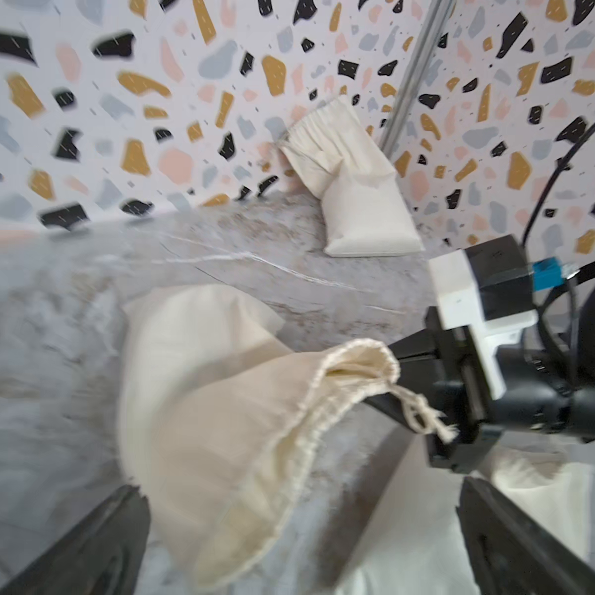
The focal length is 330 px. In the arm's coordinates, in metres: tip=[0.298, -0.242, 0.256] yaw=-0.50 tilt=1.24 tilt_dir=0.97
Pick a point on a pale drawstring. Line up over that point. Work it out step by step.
Pale drawstring: at (416, 405)
Going straight down, the gripper lands at: (216, 594)
Offset right in the picture ~ 0.093 m
Offset up in the picture ~ 0.075 m
Picture right, in the arm's axes = (cos(yaw), sin(yaw)) = (cos(-0.50), sin(-0.50)) = (0.878, -0.479)
Picture up, in the arm's axes = (-sin(yaw), cos(yaw)) = (0.479, 0.878)
Move = offset right * picture right + offset up * picture up = 0.093 * (0.878, -0.479) + 0.075 * (0.479, 0.878) = (0.118, 0.021) m
Target = tip + move = (0.298, -0.242) + (0.118, 0.021) = (0.416, -0.221) m
Length of the move = sqrt(0.118**2 + 0.021**2) = 0.120 m
Lined up already (within 0.02 m)? 0.120 >= 0.02, so no
